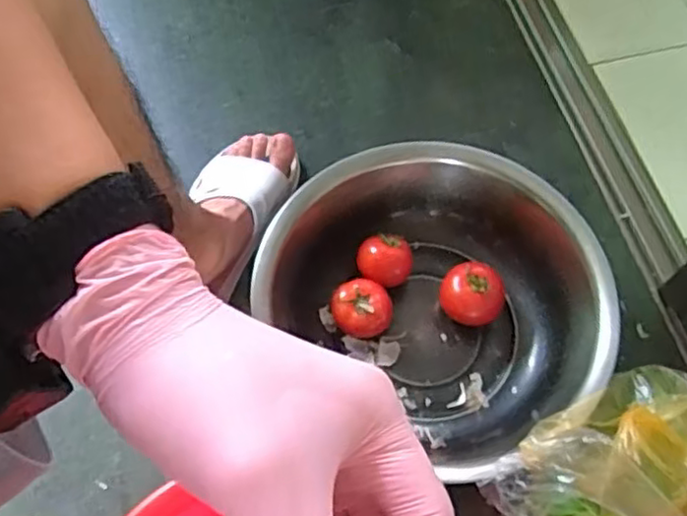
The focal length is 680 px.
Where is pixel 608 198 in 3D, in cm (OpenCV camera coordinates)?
(36.0, -8.1, 92.3)

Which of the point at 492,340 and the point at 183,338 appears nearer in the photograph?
the point at 183,338

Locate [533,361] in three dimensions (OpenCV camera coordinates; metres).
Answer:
(0.218, 0.119, 0.778)

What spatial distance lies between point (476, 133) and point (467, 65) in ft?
0.379

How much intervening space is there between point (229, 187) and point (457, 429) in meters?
0.378

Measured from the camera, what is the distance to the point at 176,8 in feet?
3.398

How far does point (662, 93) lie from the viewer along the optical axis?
1.021 metres

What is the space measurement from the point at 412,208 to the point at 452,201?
1.88 inches

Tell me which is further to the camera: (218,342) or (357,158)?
(357,158)

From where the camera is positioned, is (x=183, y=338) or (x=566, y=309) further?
(x=566, y=309)

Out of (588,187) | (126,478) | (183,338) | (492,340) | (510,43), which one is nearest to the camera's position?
(183,338)

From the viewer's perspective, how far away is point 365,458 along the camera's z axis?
0.216 meters

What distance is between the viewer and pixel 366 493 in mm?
221

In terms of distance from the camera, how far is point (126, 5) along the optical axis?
1032 mm

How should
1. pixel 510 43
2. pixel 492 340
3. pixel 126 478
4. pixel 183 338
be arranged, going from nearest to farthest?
pixel 183 338 < pixel 126 478 < pixel 492 340 < pixel 510 43

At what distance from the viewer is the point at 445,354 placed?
79.5cm

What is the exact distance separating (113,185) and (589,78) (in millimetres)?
956

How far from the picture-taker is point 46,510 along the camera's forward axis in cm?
71.5

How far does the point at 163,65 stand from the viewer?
0.971 meters

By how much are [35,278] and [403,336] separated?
612 millimetres

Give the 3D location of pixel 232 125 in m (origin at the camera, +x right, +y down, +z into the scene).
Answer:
(-0.154, -0.184, 0.946)

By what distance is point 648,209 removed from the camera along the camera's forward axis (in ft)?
3.040

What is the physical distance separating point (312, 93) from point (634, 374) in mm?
568
